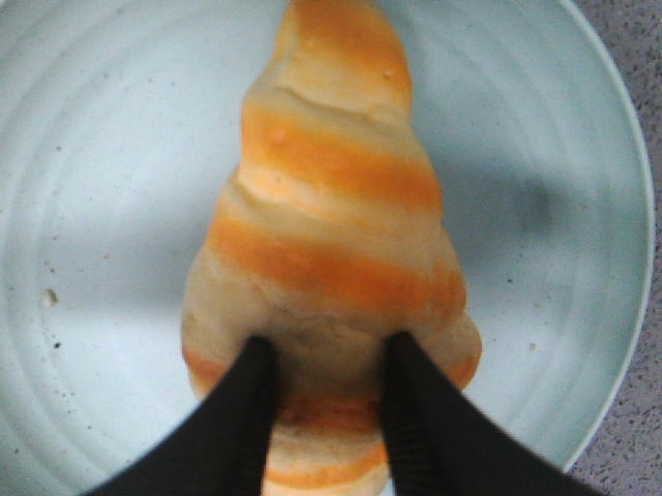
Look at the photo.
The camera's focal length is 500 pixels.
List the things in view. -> Bread roll, plate, speckled surface, dark gripper fingers
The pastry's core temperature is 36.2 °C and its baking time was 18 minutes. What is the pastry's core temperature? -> 36.2 °C
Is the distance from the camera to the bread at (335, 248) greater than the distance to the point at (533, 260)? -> no
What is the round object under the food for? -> Serving or holding food
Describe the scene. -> A spiral-shaped, golden-brown pastry lies on a pale, round plate with a few crumbs scattered on it. The plate sits on a speckled grey surface. Two dark, blurry gripper fingers reach in from the bottom edge.
